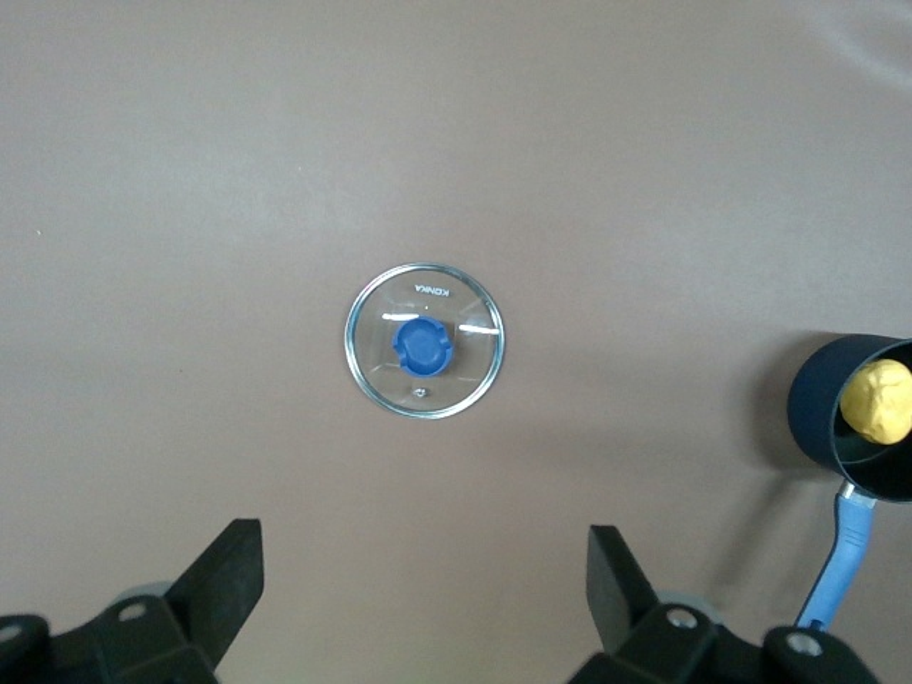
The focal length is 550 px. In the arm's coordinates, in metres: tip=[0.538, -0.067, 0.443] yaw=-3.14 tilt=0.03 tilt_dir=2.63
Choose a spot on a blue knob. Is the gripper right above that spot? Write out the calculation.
Blue knob: at (422, 345)
Where the gripper would land: (442, 371)
Gap right in the picture ≈ -0.019 m
Gap up in the picture ≈ 0.026 m
Picture right, in the arm's axes = (cos(yaw), sin(yaw)) = (cos(-3.14), sin(-3.14)) = (-1.000, -0.002)
Picture up, in the arm's axes = (-sin(yaw), cos(yaw)) = (0.002, -1.000)
Move = gap right × picture right + gap up × picture up = -0.019 × (-1.000, -0.002) + 0.026 × (0.002, -1.000) = (0.019, -0.026) m
New position = tip + move = (0.538, -0.067) + (0.019, -0.026) = (0.557, -0.093) m
Distance to move = √(0.019² + (-0.026)²) = 0.032 m
Lined up (within 0.02 m)? 0.032 ≥ 0.02, so no
